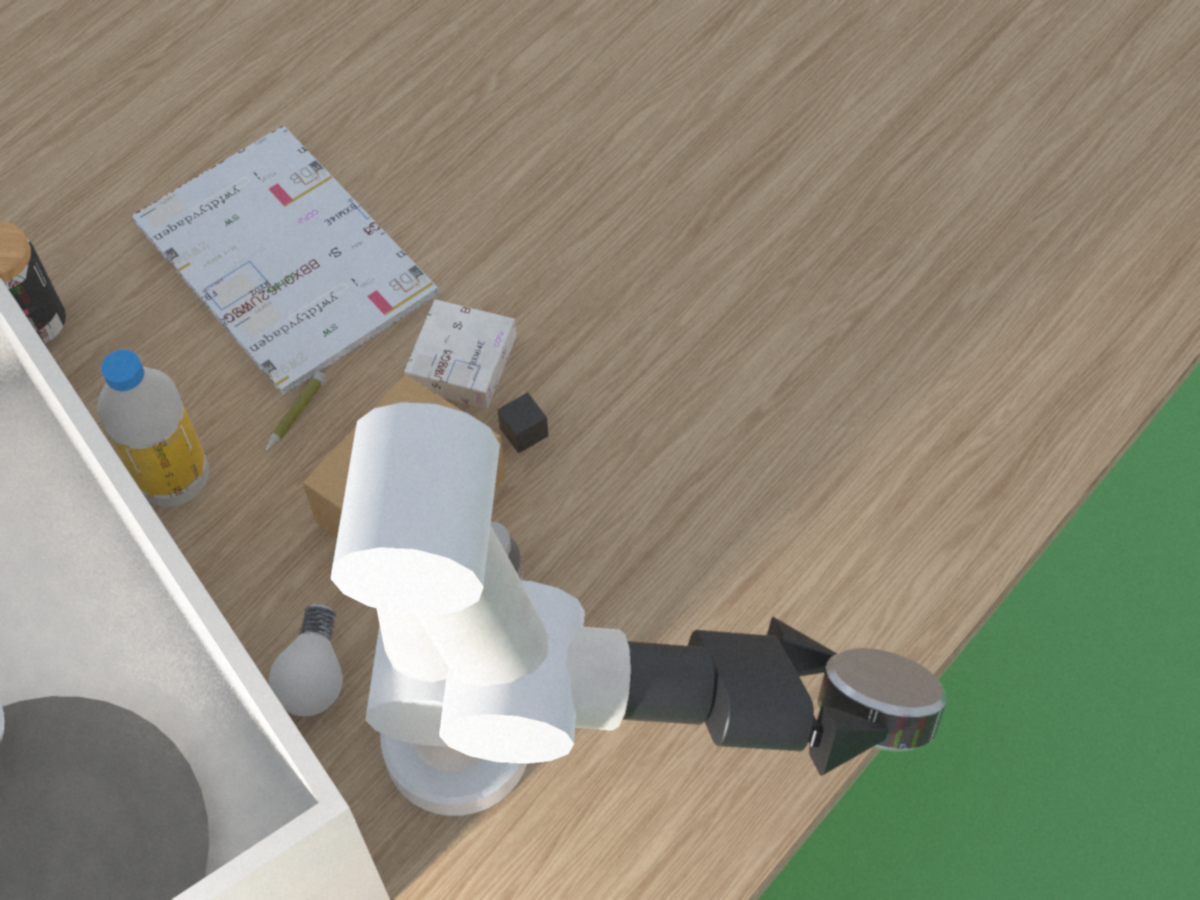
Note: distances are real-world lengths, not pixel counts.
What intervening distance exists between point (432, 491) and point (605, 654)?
0.216 meters

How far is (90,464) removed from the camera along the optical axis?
1347 mm

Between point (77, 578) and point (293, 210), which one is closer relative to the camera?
point (77, 578)

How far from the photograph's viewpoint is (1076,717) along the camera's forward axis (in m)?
2.275

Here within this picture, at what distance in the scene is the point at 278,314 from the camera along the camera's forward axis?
1511 millimetres

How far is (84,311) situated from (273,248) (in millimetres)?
178

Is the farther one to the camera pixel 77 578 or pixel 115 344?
pixel 115 344

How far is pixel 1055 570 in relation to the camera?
2.386 meters

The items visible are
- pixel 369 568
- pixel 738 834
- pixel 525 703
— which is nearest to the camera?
pixel 369 568

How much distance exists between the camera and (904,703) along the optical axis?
1138 millimetres

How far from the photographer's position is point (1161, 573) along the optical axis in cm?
238.1

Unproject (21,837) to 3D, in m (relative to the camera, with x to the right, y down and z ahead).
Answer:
(-0.436, 0.292, 1.277)

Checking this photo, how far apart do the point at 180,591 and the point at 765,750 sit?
0.462m

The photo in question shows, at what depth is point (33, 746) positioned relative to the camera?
1307mm

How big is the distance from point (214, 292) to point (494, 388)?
0.274m

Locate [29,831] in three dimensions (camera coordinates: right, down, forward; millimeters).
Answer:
(-431, 288, 1279)

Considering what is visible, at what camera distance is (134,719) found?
1.310 metres
